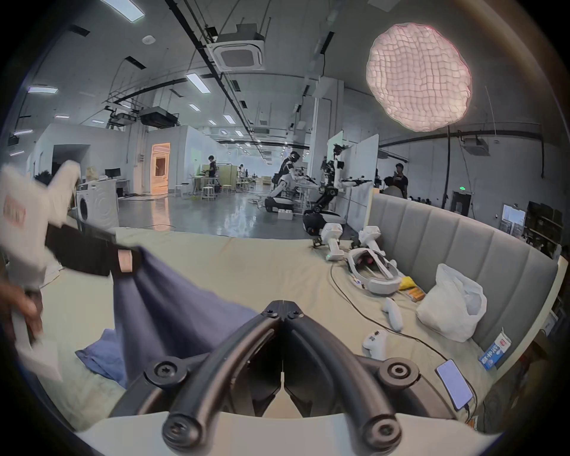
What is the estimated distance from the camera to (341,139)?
10.533 ft

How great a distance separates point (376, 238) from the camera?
858mm

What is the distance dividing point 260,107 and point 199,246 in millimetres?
7555

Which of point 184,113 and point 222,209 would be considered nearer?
point 222,209

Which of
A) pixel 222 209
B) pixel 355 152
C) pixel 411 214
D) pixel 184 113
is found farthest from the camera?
pixel 184 113

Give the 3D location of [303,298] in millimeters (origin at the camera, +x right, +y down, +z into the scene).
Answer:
(61, 233, 524)

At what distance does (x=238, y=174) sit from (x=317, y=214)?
4.781 meters

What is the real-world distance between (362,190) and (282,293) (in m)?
2.770

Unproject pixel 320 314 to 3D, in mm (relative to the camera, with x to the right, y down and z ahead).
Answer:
(106, 259, 455)

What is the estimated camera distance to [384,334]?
32.4cm

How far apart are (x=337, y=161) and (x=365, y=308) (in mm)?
2279

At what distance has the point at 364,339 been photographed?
357mm

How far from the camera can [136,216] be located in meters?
2.824

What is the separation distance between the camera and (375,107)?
17.061 feet

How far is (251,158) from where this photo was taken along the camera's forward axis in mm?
6596

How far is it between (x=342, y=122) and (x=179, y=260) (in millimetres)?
6538

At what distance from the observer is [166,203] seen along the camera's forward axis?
422.2 cm

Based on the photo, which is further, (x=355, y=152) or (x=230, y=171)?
(x=230, y=171)

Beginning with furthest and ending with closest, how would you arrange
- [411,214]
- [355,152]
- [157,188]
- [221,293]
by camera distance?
[157,188]
[355,152]
[411,214]
[221,293]

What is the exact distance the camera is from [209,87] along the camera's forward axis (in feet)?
10.788

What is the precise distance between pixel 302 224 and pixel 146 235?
2.765 meters

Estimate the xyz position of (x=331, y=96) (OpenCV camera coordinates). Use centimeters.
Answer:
(167.5, -481.1, 479.8)

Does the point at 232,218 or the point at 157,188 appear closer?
the point at 232,218
